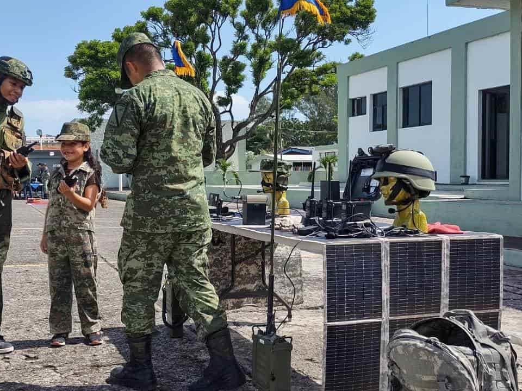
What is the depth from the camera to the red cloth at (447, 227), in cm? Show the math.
Edges: (427, 231), (462, 231)
Actual span parallel to the image plane ≈ 18.9 cm
Apparent span = 462 - 427 = 35 px
Focal length ≈ 630 px
Distance from the camera = focal length * actual span / apparent span = 630 * 18.9 / 35 = 340.2 cm
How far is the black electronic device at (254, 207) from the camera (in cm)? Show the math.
Edges: (254, 194), (254, 225)
Actual span parallel to the image plane ≈ 19.4 cm
Apparent span = 225 - 194 = 31 px
Distance from the camera = focal length * actual span / apparent span = 630 * 19.4 / 31 = 394.3 cm
